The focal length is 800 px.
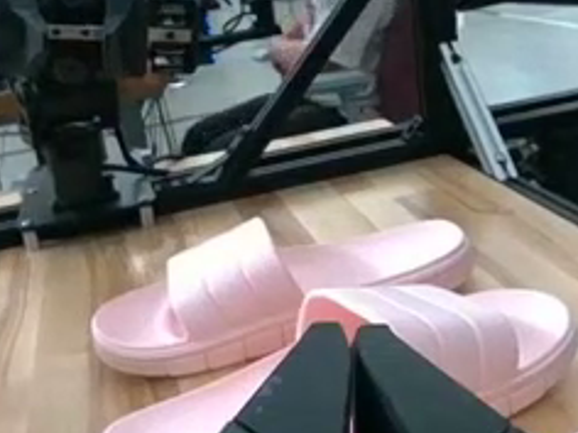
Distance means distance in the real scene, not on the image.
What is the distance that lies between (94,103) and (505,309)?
17.34 inches

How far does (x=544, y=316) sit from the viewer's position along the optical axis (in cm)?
41.6

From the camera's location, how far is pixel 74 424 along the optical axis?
1.459ft

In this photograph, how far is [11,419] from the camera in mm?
460

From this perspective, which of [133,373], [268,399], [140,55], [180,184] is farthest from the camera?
[180,184]

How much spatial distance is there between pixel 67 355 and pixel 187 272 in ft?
0.35

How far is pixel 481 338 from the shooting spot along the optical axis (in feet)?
1.27

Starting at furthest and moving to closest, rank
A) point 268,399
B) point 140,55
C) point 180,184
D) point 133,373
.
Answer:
point 180,184
point 140,55
point 133,373
point 268,399

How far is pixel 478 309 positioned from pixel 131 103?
0.44m

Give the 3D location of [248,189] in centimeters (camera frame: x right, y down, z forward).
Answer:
(-4.0, -2.6, 78.4)

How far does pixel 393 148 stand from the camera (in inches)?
31.84

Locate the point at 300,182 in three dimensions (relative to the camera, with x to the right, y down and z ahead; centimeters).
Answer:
(1.1, -3.4, 79.5)

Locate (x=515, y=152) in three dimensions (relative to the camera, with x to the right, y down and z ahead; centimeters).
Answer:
(23.9, -6.7, 83.8)

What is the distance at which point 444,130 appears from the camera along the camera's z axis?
80.9cm

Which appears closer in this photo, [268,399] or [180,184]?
[268,399]

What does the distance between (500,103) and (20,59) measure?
1.661ft

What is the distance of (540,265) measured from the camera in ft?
1.80

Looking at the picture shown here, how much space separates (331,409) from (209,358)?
1.345 ft

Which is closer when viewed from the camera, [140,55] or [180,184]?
[140,55]

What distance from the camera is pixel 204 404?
0.39 m

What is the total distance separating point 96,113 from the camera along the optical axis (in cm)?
72.8

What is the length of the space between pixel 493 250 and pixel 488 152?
193 millimetres
